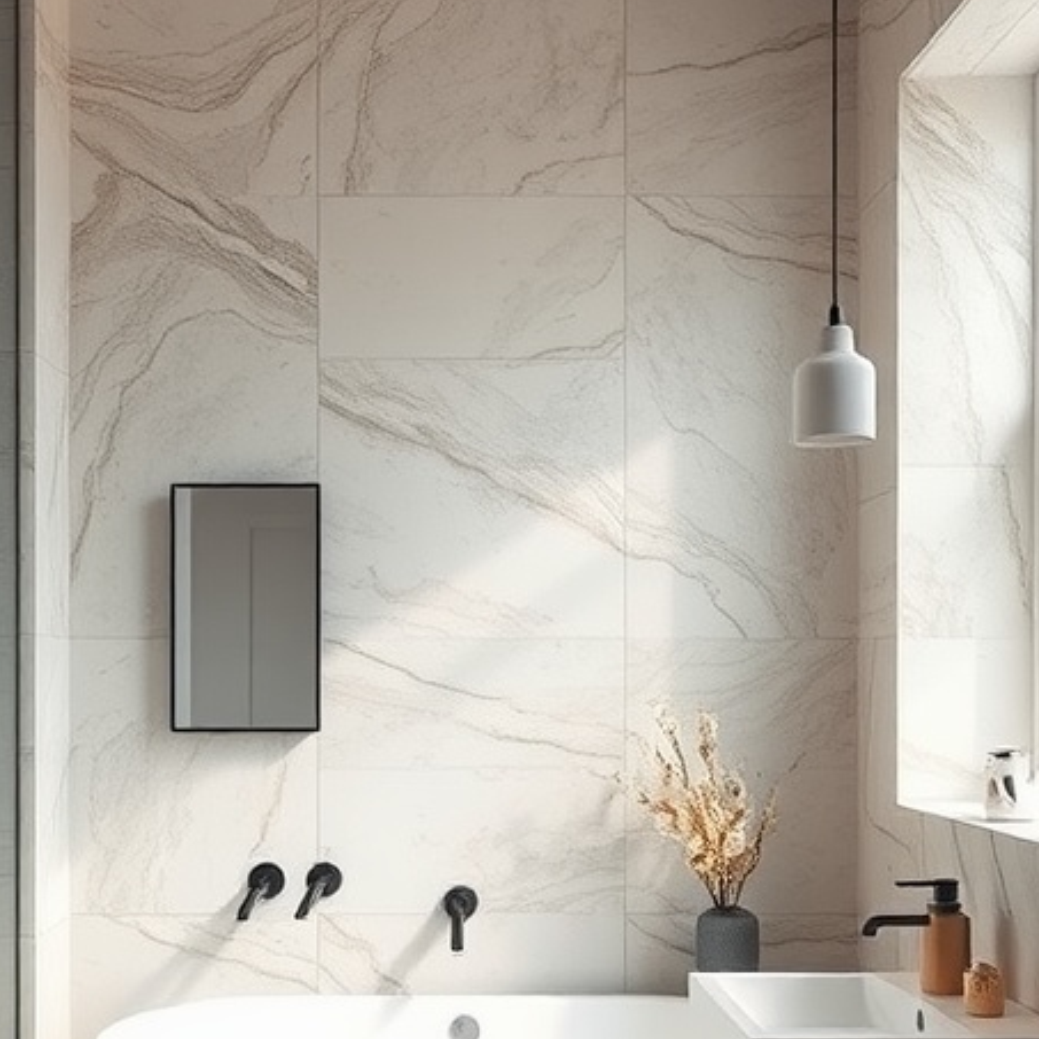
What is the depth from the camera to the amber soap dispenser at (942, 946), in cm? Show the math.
Edge pixels: (945, 879), (945, 999)
Physical span across the line of sight ~ 20.1 cm
Apparent span = 999 - 879 = 120 px
Focal length ~ 1860 px
Depth = focal length * physical span / apparent span = 1860 * 20.1 / 120 = 311.6 cm
